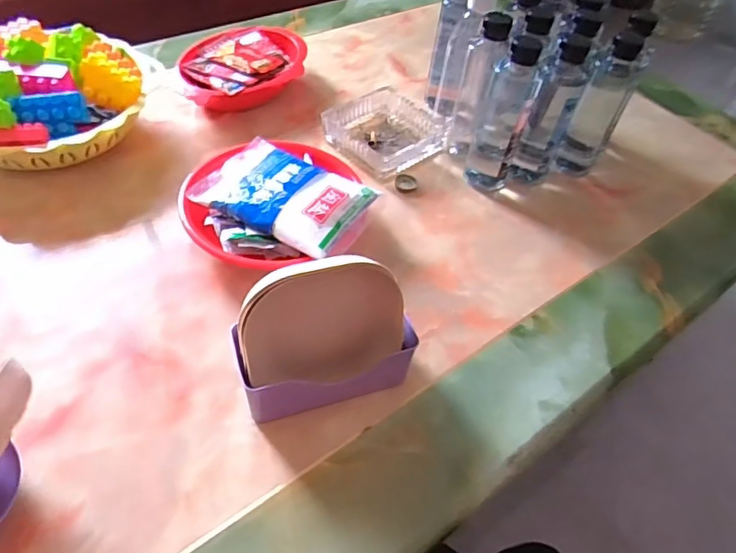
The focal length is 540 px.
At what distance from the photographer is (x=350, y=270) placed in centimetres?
42.3

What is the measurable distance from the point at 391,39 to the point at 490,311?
1.785ft

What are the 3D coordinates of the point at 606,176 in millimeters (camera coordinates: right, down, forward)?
(310, -129, 700)

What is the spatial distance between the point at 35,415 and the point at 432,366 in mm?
335

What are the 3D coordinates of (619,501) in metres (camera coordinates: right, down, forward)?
(0.492, 0.441, 1.051)

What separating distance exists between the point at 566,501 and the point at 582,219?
607 mm

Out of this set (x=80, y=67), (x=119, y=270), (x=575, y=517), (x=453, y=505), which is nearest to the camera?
(x=453, y=505)

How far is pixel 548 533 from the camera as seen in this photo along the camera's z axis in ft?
3.315

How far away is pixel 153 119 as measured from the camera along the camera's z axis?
2.235 feet

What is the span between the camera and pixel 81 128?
1.897ft

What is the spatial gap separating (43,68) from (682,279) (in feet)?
2.450

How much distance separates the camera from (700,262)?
0.631 meters

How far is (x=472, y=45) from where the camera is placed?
612 mm

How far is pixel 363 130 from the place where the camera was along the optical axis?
2.304 ft

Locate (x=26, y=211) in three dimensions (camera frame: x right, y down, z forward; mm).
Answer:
(-357, -68, 564)

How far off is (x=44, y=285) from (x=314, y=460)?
31.5cm

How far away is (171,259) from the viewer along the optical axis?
55.3 cm

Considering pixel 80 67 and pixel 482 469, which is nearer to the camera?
pixel 482 469

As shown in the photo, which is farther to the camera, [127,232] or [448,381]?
[127,232]

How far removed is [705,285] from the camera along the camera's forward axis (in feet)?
1.987

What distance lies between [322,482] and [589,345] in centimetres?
29.2

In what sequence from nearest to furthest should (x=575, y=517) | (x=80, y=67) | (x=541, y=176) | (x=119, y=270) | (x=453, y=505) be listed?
(x=453, y=505), (x=119, y=270), (x=80, y=67), (x=541, y=176), (x=575, y=517)
